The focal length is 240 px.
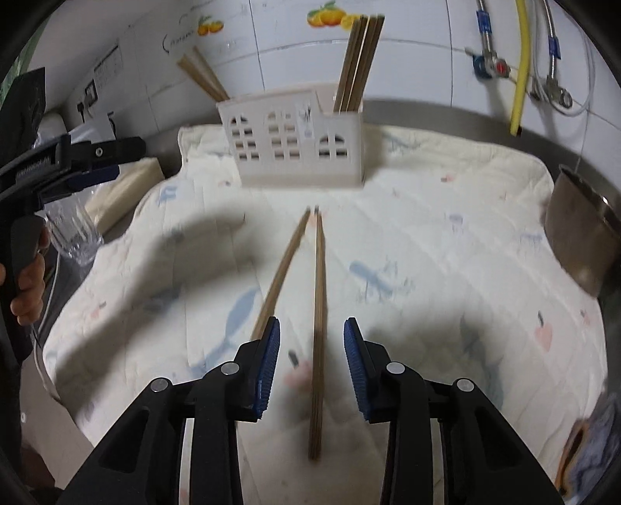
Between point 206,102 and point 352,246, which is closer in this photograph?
point 352,246

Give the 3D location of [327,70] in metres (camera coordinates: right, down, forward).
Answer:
(0.030, -0.323, 0.301)

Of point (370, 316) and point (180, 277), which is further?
point (180, 277)

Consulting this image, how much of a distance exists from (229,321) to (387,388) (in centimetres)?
14.6

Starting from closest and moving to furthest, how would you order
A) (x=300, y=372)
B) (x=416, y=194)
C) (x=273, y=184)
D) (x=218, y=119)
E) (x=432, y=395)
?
(x=432, y=395)
(x=300, y=372)
(x=416, y=194)
(x=273, y=184)
(x=218, y=119)

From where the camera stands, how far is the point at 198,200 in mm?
348

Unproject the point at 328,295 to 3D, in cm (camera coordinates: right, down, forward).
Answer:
(1.5, 2.5, 19.3)

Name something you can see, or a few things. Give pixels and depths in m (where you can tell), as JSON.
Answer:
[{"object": "metal pot", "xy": [582, 241]}, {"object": "white utensil holder", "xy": [295, 143], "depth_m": 0.277}, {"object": "clear glass", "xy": [73, 233]}]

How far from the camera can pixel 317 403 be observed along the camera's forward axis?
0.432 ft

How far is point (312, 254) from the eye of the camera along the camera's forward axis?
228 millimetres

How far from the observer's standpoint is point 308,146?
0.276 metres

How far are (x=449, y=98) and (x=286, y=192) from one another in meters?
0.317

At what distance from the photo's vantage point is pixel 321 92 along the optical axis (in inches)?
10.48

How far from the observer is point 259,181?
336 mm

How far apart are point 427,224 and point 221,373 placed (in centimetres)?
24.7

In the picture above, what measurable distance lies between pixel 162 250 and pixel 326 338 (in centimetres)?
23.8

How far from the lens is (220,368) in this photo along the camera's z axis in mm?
77

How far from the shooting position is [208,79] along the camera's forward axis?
0.222 metres
